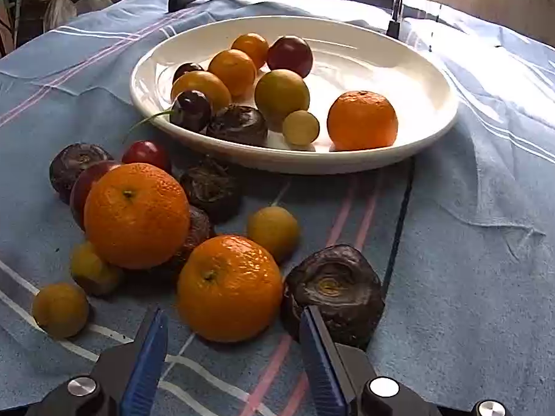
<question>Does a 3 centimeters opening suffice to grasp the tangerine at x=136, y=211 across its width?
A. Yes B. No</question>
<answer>B.</answer>
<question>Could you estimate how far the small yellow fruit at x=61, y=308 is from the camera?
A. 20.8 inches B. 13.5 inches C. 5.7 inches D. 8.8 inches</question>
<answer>C.</answer>
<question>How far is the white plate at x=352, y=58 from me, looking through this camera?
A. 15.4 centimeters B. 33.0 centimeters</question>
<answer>B.</answer>
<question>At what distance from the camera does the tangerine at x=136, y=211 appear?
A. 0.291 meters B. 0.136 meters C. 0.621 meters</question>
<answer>B.</answer>
